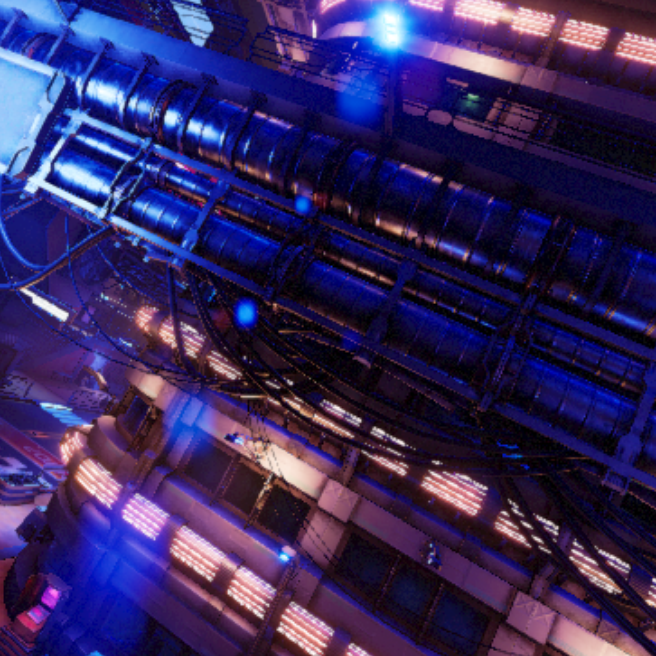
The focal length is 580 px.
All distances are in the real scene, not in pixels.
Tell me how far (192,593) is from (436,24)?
749 inches

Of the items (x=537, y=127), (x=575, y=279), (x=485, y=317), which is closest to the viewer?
(x=575, y=279)

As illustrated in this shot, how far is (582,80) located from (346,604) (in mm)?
16405

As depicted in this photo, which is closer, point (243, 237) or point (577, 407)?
point (577, 407)

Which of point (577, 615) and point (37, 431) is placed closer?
point (577, 615)

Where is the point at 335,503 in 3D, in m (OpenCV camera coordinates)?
(0.11, 4.44, 15.88)

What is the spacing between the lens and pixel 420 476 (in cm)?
1526

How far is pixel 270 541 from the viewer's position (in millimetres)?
16402

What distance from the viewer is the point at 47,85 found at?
13.8 meters

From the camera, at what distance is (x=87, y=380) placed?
188 feet

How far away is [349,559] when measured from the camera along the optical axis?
53.7 ft

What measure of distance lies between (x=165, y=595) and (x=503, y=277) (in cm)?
1201

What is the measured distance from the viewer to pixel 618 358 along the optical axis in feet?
41.7

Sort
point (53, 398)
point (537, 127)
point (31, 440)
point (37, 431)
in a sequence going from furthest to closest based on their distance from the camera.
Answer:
point (53, 398), point (37, 431), point (31, 440), point (537, 127)

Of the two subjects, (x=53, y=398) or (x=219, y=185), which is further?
(x=53, y=398)

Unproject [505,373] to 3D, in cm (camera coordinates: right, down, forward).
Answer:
(349, 81, 1215)

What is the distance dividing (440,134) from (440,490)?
340 inches

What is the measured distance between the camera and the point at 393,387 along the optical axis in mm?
16809

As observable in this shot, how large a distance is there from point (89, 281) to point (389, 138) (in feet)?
99.7

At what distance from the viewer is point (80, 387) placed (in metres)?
54.5

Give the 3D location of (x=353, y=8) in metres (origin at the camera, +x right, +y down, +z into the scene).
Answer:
(0.92, -11.64, 19.79)

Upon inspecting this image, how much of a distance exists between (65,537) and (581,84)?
20.2 metres

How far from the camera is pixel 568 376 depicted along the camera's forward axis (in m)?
12.3
